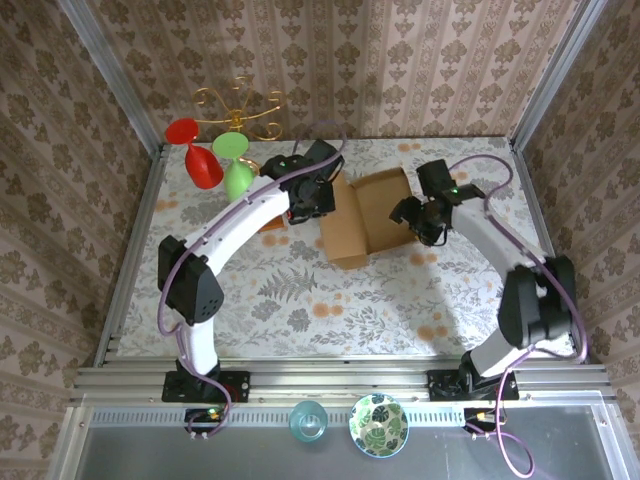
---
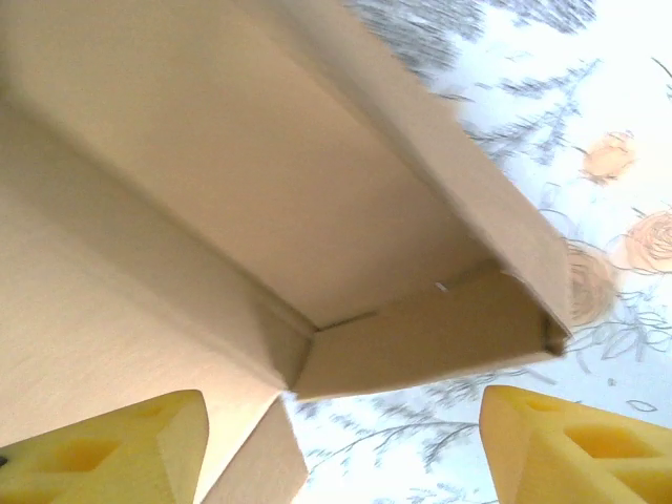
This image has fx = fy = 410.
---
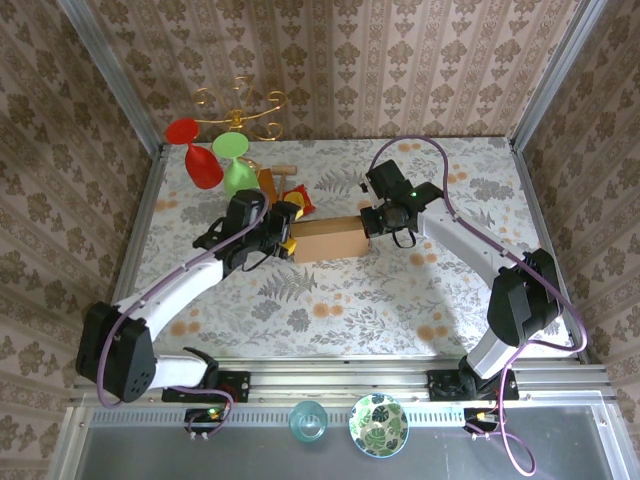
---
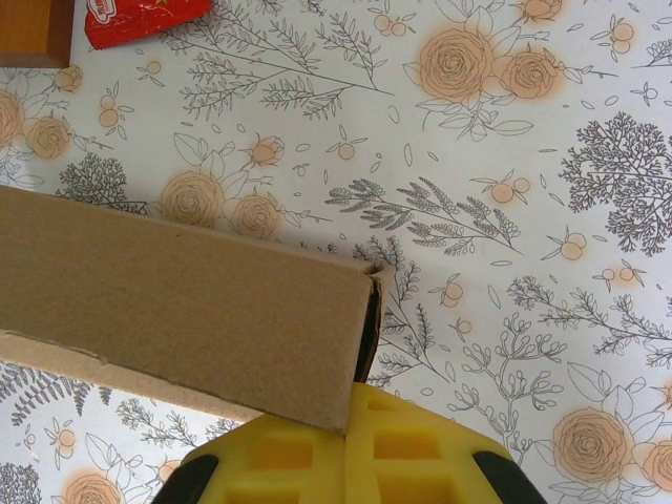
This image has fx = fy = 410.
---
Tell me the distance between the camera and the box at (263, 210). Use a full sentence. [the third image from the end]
The distance between the lens and the box at (263, 210) is 177 mm.
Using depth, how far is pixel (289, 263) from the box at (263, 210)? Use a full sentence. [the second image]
The straight-line distance between pixel (289, 263) and the box at (263, 210) is 31 mm.
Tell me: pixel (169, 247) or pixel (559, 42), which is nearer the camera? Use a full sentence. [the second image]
Of pixel (169, 247) and pixel (559, 42), the shallower in depth is pixel (559, 42).
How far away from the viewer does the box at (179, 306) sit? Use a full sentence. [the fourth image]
The camera sees the box at (179, 306) at a depth of 98 mm.
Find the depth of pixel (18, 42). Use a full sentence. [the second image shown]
The distance from the camera to pixel (18, 42) is 159 mm.
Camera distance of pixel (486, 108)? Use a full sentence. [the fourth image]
By my estimate, pixel (486, 108) is 227 mm from the camera.
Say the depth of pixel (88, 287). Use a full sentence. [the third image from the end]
From the lens, pixel (88, 287) is about 184 mm away.
